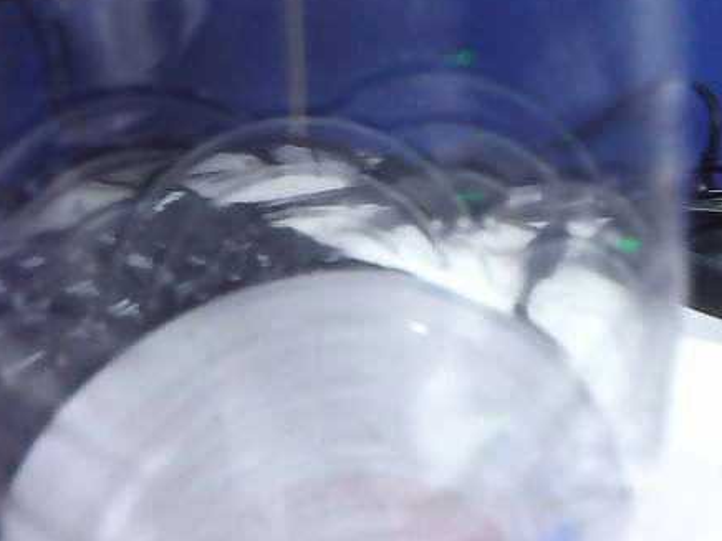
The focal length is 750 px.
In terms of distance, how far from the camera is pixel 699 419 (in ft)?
0.882

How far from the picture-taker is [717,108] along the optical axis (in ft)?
1.519

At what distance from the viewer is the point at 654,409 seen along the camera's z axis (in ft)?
0.892

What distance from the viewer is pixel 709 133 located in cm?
45.6

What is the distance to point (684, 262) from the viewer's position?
32.8cm

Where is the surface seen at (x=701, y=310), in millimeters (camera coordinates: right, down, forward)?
(151, 18, 326)

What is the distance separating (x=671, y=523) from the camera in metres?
0.228

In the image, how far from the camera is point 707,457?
9.95 inches

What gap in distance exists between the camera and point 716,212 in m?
0.319

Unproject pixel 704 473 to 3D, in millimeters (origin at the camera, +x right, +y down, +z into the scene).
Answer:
(113, 67, 246)

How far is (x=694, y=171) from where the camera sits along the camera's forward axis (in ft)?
1.488
